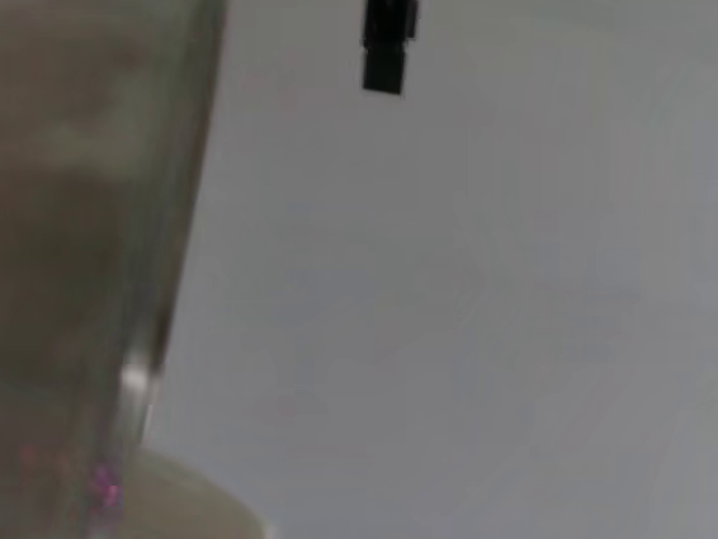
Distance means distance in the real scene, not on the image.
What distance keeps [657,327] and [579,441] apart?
0.089 meters

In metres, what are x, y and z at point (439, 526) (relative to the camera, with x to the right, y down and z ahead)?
(0.048, 0.155, 0.464)

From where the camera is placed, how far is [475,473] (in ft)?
1.530

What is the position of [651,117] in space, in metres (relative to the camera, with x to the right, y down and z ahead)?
(0.188, -0.098, 0.492)

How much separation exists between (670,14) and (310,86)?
0.788 feet

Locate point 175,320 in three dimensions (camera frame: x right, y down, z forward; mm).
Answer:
(-106, 29, 447)

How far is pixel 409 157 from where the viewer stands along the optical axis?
466 millimetres

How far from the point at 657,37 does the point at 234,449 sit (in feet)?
1.216

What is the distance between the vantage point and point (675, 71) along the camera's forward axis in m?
0.496

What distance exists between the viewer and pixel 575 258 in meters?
0.479

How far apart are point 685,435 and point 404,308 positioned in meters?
0.198

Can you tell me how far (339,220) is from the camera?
1.506 ft

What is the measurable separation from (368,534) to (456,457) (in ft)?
0.226

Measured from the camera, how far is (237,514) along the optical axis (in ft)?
1.475

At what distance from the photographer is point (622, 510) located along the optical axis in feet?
1.562

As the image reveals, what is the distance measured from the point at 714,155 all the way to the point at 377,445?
28.7 cm

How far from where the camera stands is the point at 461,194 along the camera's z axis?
46.9 centimetres

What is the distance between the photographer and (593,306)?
480 mm
